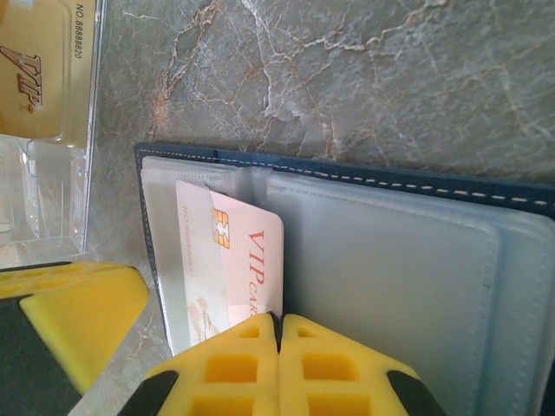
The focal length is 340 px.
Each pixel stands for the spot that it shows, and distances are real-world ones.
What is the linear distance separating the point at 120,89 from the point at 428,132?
0.473 ft

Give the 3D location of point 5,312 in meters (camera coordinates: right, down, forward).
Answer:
(-0.078, 0.030, 0.095)

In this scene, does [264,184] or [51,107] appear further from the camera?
[51,107]

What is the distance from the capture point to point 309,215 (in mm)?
85

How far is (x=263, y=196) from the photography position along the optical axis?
3.74 inches

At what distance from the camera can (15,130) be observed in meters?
0.176

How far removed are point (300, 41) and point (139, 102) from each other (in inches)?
3.64

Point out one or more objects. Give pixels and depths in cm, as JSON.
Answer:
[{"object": "gold VIP card", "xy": [35, 61], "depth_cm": 16.1}]

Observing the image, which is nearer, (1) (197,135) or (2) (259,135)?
(2) (259,135)

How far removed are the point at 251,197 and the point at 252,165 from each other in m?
0.011

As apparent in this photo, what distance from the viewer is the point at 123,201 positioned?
7.30 inches

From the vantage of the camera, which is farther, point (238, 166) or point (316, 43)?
point (238, 166)

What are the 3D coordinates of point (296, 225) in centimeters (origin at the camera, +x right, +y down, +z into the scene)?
(0.4, 0.5, 8.8)

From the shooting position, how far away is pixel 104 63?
0.163 m

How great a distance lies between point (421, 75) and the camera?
0.067 metres

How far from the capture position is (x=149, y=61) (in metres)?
0.134

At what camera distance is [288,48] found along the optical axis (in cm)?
8.7
